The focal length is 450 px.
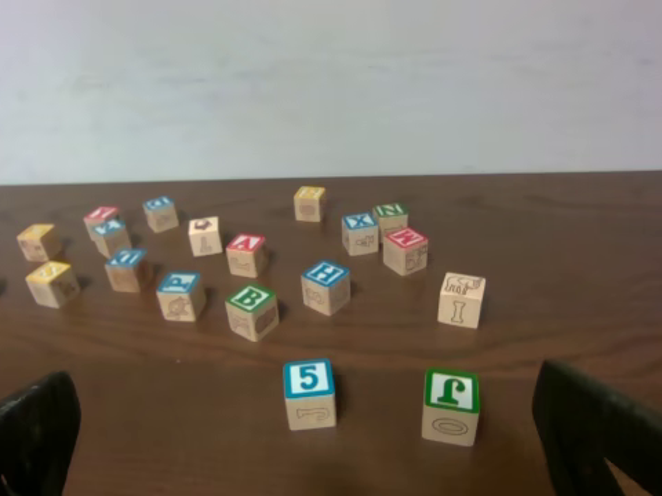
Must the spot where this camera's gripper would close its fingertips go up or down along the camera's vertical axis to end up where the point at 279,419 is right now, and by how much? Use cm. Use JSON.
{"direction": "down", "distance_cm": 7.7}

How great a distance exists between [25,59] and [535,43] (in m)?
0.648

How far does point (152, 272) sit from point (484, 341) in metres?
0.307

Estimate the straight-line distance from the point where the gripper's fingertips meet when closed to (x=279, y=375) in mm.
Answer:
236

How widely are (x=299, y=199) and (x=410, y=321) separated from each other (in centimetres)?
20.6

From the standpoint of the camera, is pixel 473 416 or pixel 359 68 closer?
pixel 473 416

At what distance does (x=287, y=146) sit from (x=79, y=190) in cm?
31.8

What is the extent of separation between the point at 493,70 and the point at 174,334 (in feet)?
1.519

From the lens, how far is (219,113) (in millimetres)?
590

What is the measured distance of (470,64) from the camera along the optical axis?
54.0cm

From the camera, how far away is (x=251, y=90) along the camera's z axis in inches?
22.48

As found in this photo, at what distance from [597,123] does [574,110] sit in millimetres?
34

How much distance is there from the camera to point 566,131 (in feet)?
1.879

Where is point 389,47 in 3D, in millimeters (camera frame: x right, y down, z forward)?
(69, -239, 536)

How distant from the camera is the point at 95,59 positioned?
1.848 ft

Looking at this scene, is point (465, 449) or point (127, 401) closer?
point (465, 449)

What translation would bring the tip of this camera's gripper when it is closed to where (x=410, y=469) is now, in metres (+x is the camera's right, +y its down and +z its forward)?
(0.052, 0.092, 0.164)

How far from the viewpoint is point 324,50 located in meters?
0.542

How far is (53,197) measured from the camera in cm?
62.0

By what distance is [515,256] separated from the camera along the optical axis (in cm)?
43.8

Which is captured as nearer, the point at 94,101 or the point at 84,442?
the point at 84,442

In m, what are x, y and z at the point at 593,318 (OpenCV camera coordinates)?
(0.202, 0.055, 0.360)

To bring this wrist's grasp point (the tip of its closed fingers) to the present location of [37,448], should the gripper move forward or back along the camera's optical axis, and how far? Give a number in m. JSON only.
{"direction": "back", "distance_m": 0.021}

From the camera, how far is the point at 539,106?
1.838 feet

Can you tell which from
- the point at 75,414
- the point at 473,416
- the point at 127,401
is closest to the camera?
the point at 75,414

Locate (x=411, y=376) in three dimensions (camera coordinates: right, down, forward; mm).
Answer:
(55, 90, 317)

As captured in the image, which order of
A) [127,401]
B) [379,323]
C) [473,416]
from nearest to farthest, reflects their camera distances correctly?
[473,416] < [127,401] < [379,323]
